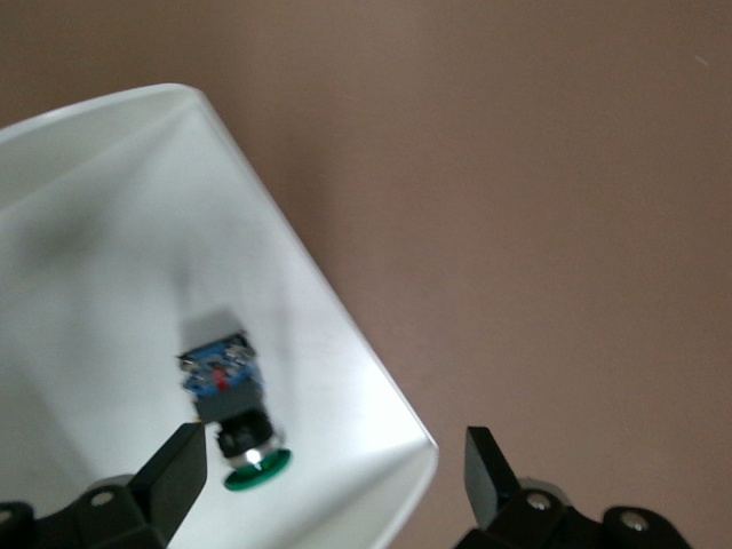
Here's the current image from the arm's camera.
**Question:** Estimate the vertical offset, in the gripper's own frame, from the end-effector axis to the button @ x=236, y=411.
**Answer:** Down 2.8 cm

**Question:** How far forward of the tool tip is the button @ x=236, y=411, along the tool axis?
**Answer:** ~8.8 cm

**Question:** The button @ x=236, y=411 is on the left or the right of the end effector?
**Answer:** Left

